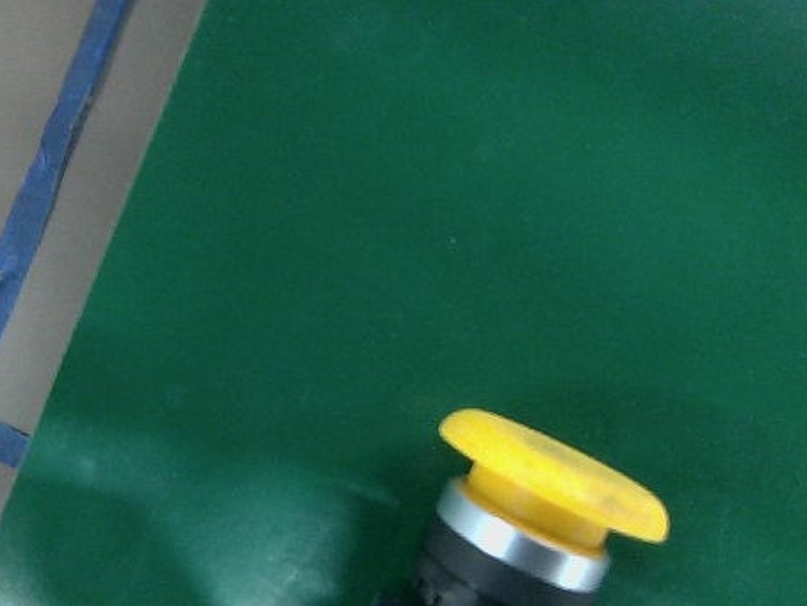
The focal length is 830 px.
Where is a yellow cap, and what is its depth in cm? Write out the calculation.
Pixel: (551, 491)
Edge pixels: (443, 436), (651, 541)
Size in pixels = sqrt((651 - 443)^2 + (541 - 436)^2) = 233 px
Real size ≈ 3.8 cm
Distance from the camera = focal length * real size / size in pixels = 830 * 3.8 / 233 = 13.5 cm
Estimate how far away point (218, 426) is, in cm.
14.9
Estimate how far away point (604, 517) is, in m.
0.13
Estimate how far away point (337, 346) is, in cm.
14.8
